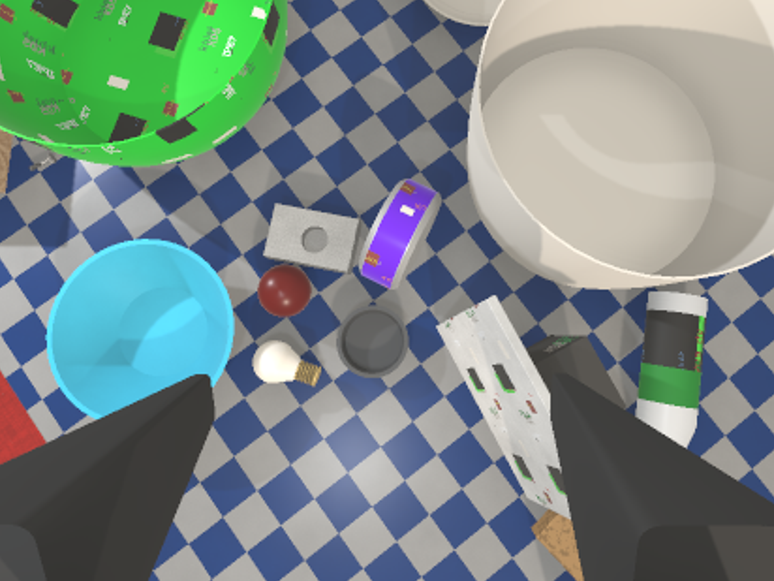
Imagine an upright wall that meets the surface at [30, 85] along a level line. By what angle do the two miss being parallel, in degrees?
23°
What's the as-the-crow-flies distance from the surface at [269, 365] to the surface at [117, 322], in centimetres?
14.2 centimetres
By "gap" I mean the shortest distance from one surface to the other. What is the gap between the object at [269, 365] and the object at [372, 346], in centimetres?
1.7 centimetres
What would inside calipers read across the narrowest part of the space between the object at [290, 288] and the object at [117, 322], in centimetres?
2.3 centimetres
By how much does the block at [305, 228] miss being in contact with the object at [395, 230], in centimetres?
1.1 centimetres
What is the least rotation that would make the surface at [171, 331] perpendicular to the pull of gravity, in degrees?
0°
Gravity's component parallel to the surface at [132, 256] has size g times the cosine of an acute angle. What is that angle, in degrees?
34°
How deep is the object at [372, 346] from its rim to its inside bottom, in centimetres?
1.4 centimetres
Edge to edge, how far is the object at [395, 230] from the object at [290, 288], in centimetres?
4.5 centimetres
